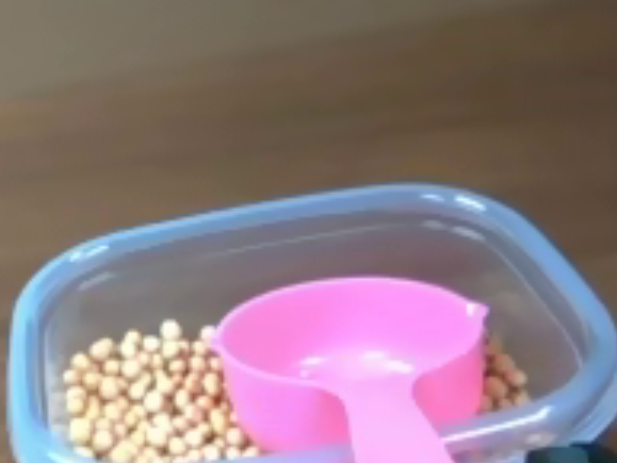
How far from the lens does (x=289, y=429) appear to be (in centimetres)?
29.1

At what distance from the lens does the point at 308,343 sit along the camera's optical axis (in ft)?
1.119

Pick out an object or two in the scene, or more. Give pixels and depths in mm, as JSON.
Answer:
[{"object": "pink scoop", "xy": [353, 397], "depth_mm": 274}]

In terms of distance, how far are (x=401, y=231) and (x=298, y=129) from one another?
0.209 m

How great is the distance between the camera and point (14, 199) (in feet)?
1.665

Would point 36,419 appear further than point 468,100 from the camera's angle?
No

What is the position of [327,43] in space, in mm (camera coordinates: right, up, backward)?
(10, 114, -641)

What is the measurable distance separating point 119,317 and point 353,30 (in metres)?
0.353

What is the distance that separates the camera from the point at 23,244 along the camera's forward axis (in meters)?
0.473

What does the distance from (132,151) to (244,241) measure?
0.213 meters

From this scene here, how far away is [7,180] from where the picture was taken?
1.719 feet

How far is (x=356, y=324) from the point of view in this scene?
0.342 meters

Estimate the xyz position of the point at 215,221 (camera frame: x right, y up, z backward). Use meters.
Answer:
(-0.031, 0.003, -0.345)

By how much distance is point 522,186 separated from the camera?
49.6 cm

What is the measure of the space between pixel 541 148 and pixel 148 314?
245 mm

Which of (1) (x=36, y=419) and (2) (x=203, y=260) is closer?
(1) (x=36, y=419)

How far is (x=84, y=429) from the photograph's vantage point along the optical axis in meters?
0.307
